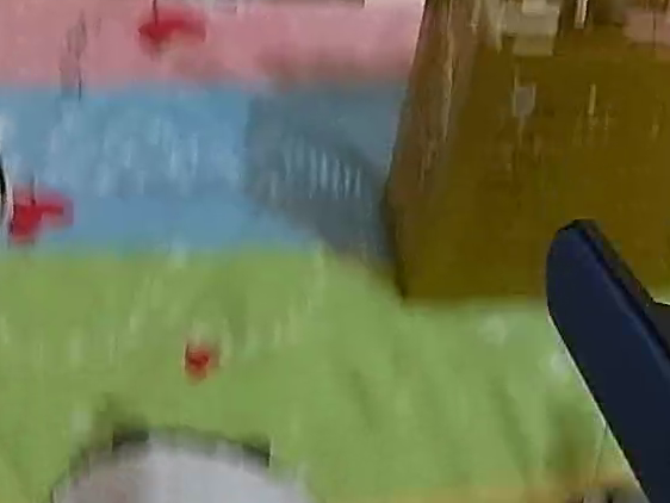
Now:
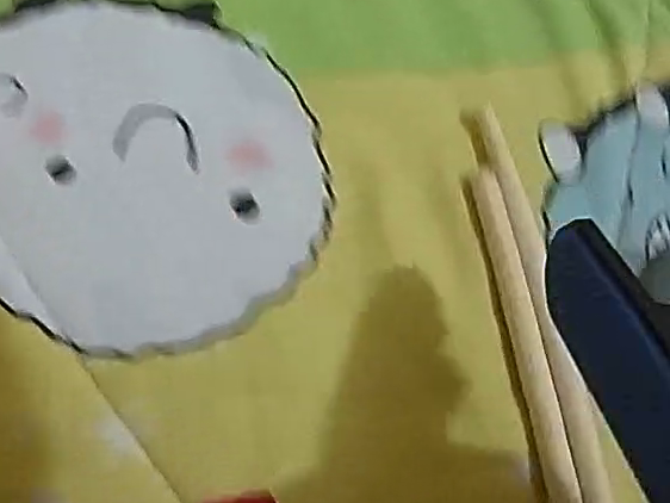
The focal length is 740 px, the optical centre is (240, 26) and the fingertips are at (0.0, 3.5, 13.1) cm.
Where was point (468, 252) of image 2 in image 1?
out of view
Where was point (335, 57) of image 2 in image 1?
[356, 485]
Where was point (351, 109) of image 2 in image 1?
out of view
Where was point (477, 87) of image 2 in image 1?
out of view
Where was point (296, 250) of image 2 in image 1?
out of view
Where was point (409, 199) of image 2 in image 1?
out of view
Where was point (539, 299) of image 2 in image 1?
out of view
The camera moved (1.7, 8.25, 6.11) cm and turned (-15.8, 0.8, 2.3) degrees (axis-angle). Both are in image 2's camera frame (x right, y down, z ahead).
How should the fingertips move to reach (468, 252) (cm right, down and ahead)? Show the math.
Match in image 1: out of view, so can't triangulate
Depth ≈ 14.5 cm
Right of the camera ≈ 4.8 cm
Down from the camera ≈ 4.8 cm
Offset = (right, down, depth) − fingertips = (4.8, 4.8, 14.5) − (0.0, 3.5, 13.1) = (4.8, 1.3, 1.4) cm
Between the fingers? maybe
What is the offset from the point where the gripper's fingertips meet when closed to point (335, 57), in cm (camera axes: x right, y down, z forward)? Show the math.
Match in image 1: (356, 485)
Lens distortion: too large to triangulate
Depth ≈ 18.1 cm
Right of the camera = (x − centre x) × depth ÷ focal length = (335 − 240) × 18.1 ÷ 740 = 2.3 cm
Down from the camera = (y − centre y) × depth ÷ focal length = (57 − 26) × 18.1 ÷ 740 = 0.8 cm
Offset = (right, down, depth) − fingertips = (2.3, 0.8, 18.1) − (0.0, 3.5, 13.1) = (2.3, -2.7, 5.0) cm
Between the fingers? no
